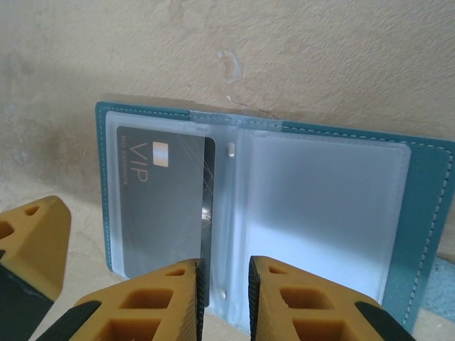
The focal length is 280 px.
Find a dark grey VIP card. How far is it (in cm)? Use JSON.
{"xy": [166, 168], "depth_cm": 13.1}
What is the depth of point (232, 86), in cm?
12.0
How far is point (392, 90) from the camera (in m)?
0.10
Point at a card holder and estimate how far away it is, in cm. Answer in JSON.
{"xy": [321, 199], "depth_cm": 10.8}
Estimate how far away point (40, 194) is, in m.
0.20
